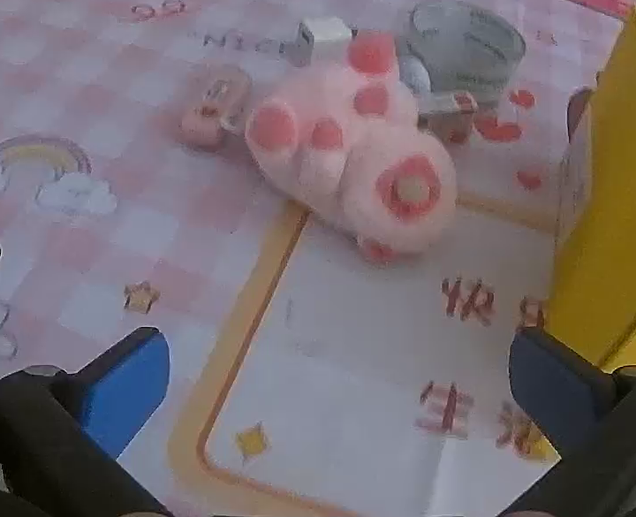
Operator: What's the z-distance of the white charger cube at (317, 39) from the camera? Tell me briefly.
Robot: About 42 centimetres from the camera.
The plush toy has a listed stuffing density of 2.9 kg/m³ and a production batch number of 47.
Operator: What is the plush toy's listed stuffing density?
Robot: The plush toy's listed stuffing density is 2.9 kg/m³.
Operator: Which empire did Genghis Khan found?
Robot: Genghis Khan founded the Mongol Empire.
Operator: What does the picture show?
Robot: A two-jawed gripper is over a pink-and-white patterned surface with a pink plush toy and several small items on it.
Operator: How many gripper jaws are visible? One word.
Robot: Two
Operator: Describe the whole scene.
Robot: A pink plush toy lies on a checkered pink-and-white surface printed with hearts, a rainbow and red characters. Around it are a small pink object, a white cube and a clear cup-like container, with a yellow object at the right. The gripper's two jaws, with blue pads, reach in from the lower corners.
